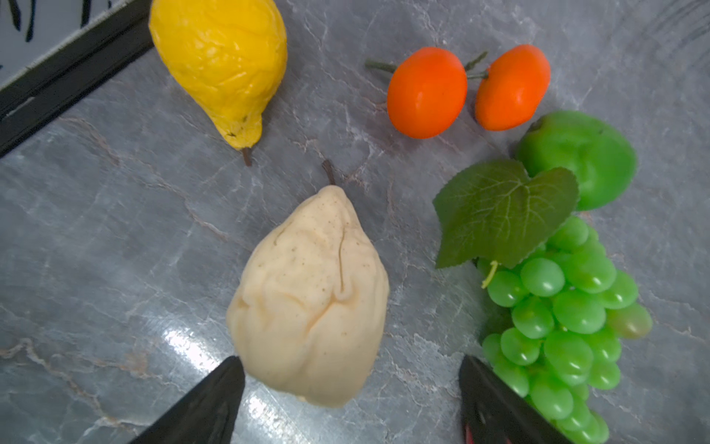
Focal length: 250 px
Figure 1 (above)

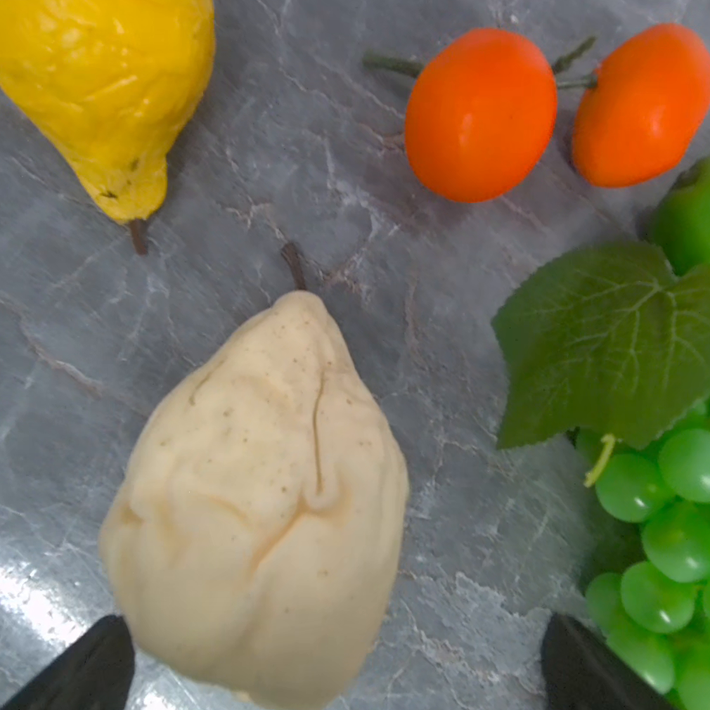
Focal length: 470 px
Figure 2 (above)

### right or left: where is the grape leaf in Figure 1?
Right

